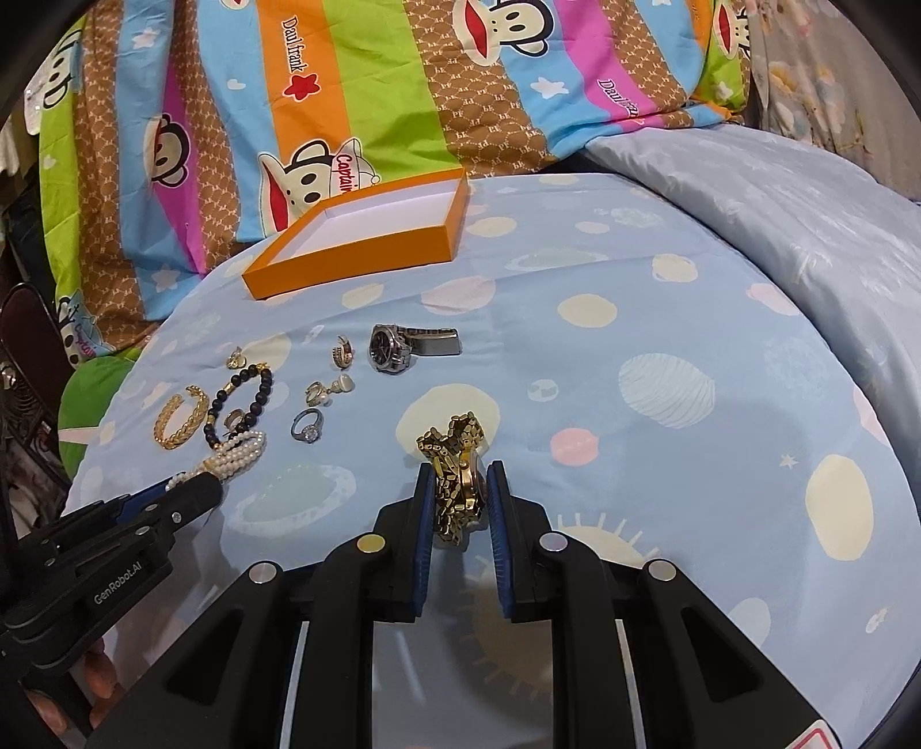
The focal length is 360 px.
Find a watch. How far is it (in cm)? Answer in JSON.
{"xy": [391, 347], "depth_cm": 18.7}
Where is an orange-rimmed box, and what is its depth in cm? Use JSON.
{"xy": [410, 219], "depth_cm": 36.1}
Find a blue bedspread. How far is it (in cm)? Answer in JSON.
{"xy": [647, 388], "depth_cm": 15.2}
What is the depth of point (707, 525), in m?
0.103
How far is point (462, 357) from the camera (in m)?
0.192
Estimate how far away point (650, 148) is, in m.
0.340
